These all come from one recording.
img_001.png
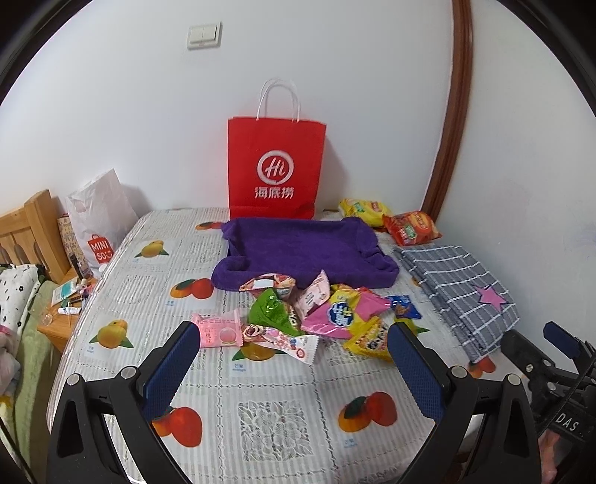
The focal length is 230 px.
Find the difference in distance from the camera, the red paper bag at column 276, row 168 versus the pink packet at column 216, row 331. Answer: 219 mm
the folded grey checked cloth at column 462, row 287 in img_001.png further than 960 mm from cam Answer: Nope
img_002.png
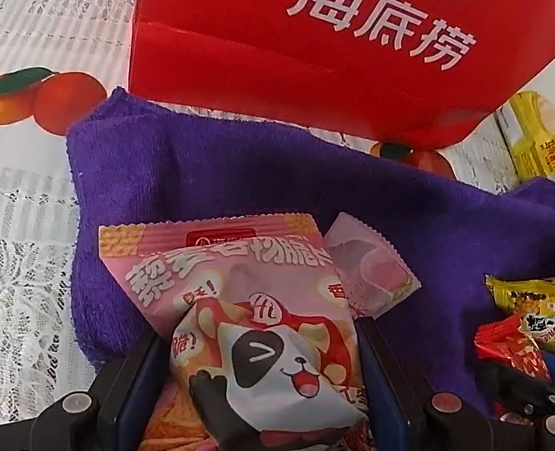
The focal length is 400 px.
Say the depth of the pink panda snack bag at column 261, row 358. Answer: 85 mm
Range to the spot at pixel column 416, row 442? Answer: 69 mm
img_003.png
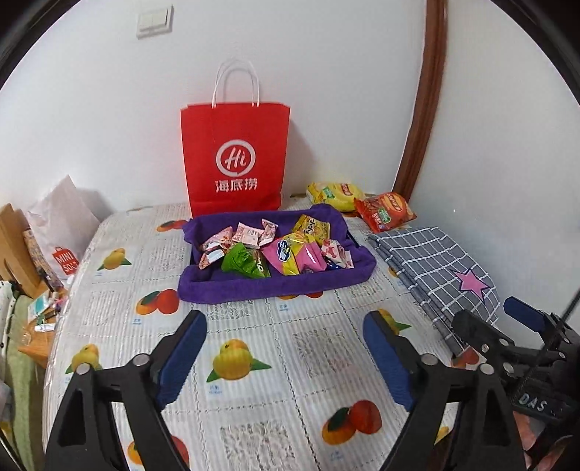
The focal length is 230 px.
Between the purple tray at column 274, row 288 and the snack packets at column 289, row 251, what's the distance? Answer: 67 mm
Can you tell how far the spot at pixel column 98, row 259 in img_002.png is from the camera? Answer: 126 mm
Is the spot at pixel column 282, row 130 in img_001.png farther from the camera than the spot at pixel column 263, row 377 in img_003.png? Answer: Yep
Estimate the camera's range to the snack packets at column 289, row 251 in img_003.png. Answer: 377 mm
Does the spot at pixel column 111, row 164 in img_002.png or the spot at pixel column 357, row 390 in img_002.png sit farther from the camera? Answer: The spot at pixel column 111, row 164 in img_002.png
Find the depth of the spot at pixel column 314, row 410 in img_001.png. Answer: 234 mm
